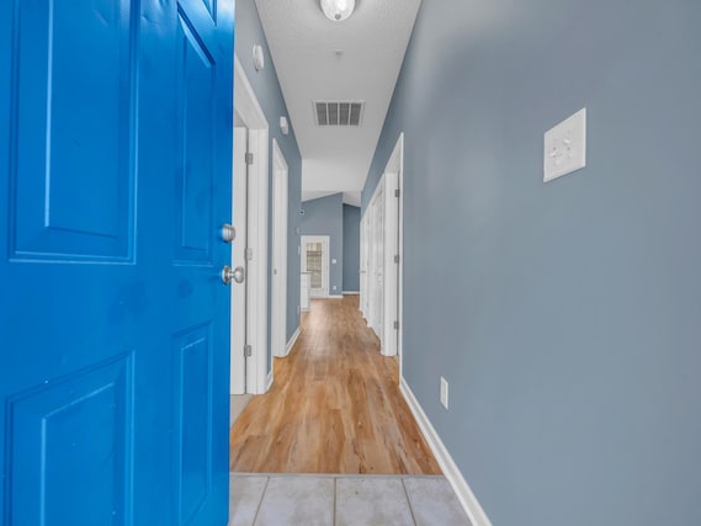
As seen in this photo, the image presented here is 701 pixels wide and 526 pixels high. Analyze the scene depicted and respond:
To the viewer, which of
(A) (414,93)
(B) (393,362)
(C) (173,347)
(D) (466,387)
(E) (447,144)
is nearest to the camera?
(C) (173,347)

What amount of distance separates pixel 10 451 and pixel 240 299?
6.54 feet

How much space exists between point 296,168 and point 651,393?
13.4 ft

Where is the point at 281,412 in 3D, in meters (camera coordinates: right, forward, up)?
(-0.45, 2.17, -0.95)

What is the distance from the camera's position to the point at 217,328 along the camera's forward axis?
1.07 meters

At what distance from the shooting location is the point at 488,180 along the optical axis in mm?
1219

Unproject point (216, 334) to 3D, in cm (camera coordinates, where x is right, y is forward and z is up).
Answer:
(-42, 106, -22)

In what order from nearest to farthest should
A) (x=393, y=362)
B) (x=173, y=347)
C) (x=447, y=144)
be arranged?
1. (x=173, y=347)
2. (x=447, y=144)
3. (x=393, y=362)

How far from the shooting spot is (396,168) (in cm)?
334

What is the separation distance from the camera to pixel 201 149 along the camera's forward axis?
94cm

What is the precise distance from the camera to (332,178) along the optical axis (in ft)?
21.9

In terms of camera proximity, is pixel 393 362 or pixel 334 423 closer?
pixel 334 423

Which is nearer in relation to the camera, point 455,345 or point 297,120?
point 455,345

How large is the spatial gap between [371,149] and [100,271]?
476 cm

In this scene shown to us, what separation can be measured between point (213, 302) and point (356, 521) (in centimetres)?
96

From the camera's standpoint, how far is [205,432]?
992 millimetres

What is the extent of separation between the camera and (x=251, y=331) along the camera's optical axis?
7.78 feet

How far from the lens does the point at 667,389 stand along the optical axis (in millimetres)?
580

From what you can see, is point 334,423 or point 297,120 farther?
point 297,120

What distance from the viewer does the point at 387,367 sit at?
10.6 ft

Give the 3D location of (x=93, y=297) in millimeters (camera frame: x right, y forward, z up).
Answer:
(-423, 543, -57)

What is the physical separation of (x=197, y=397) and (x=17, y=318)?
0.61m

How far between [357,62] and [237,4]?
50.3 inches
